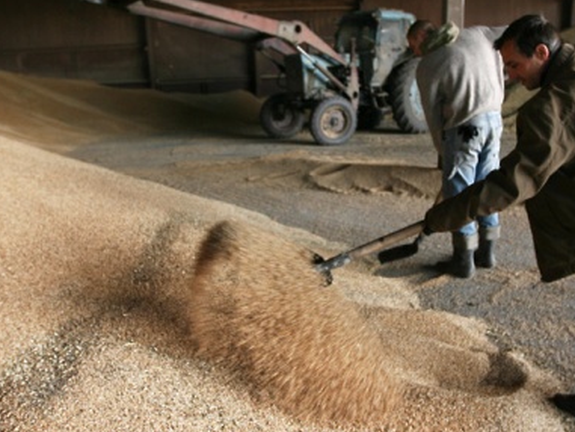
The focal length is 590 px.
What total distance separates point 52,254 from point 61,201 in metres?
0.61

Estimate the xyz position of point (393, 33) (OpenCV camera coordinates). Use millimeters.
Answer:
(1551, -2665, 8515)

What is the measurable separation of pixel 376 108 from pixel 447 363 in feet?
23.3

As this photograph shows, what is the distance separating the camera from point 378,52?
8.45m

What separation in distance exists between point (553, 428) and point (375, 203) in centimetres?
307

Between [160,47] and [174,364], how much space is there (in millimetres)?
12739

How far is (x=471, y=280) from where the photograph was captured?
3.16 m

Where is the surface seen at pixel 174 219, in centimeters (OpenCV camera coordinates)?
(-62, 2, 325)

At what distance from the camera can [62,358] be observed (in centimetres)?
187

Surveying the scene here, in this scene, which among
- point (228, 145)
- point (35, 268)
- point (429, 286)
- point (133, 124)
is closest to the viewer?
point (35, 268)

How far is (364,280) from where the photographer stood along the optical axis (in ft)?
10.4

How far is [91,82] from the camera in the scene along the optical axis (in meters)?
12.4

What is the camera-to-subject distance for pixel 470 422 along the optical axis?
1.78 m

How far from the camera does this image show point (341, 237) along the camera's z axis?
13.0 feet

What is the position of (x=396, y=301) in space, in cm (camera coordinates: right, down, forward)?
(54, 42, 288)

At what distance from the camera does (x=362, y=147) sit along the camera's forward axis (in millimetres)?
7668

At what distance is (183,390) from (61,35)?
1362 centimetres

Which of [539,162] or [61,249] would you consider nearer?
[539,162]

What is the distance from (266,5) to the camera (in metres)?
13.2

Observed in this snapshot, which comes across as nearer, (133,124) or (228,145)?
(228,145)

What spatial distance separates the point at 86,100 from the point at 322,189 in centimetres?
725

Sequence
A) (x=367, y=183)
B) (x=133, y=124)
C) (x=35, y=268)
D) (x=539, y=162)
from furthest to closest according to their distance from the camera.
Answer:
1. (x=133, y=124)
2. (x=367, y=183)
3. (x=35, y=268)
4. (x=539, y=162)

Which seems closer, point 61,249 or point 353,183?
point 61,249
